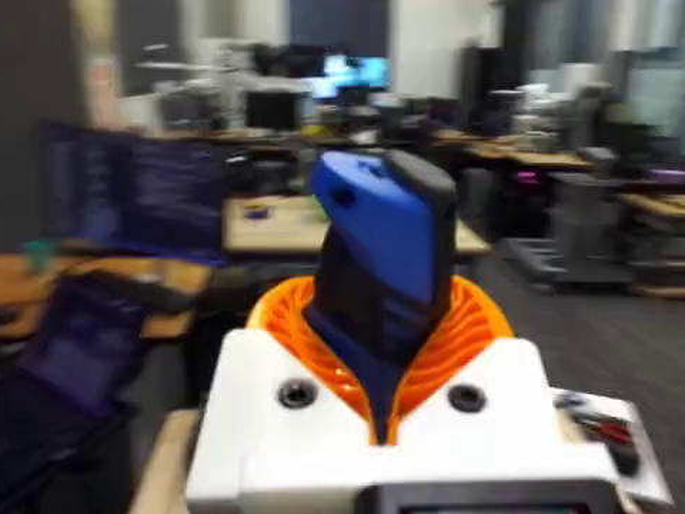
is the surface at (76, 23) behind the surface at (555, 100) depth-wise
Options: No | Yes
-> No
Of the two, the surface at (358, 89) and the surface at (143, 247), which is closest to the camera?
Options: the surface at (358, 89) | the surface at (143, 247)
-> the surface at (143, 247)
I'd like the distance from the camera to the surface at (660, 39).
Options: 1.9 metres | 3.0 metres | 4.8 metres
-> 4.8 metres
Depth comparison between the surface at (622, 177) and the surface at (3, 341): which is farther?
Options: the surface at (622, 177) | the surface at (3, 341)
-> the surface at (622, 177)
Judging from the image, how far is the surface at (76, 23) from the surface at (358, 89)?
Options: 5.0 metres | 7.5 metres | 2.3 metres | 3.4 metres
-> 3.4 metres
